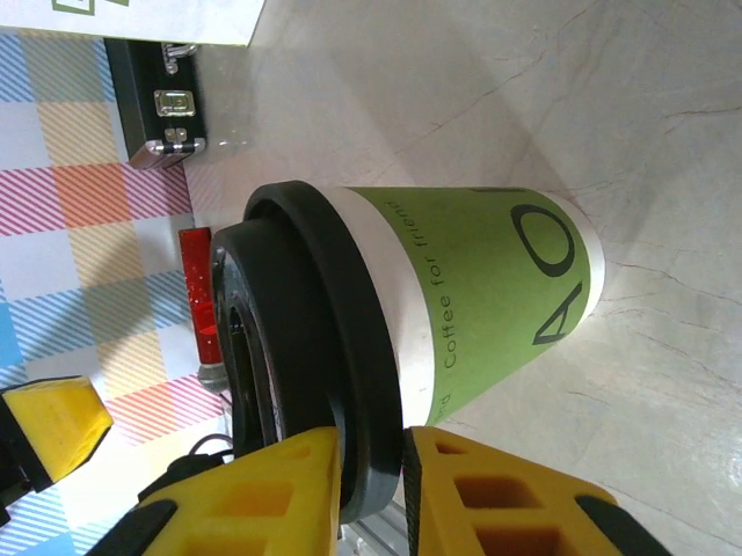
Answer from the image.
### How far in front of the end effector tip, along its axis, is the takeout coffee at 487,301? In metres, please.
Something like 0.036 metres.

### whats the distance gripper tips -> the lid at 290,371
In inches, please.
The lid at 290,371 is 0.9 inches away.

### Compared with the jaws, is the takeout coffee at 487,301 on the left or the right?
Easy: right.

